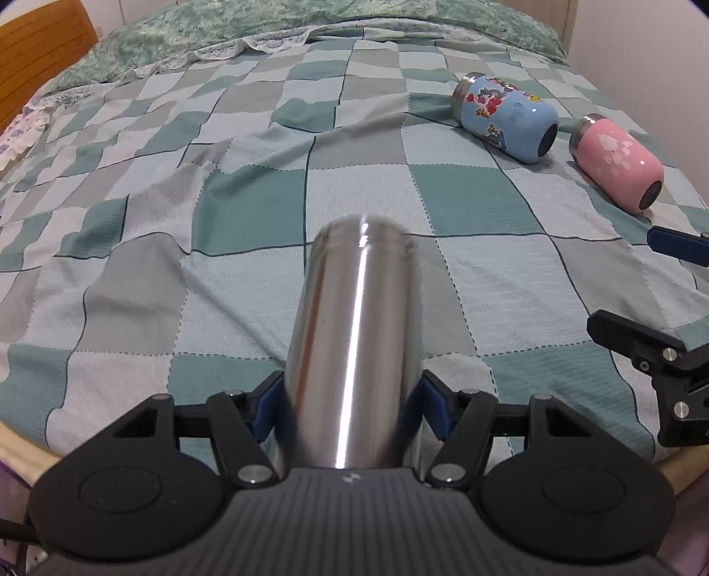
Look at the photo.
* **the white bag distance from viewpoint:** Can't see any white bag
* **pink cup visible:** 1
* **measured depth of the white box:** Not in this picture
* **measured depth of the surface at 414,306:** 14.1cm
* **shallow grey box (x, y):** No shallow grey box visible
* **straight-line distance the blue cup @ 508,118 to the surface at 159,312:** 36.9cm
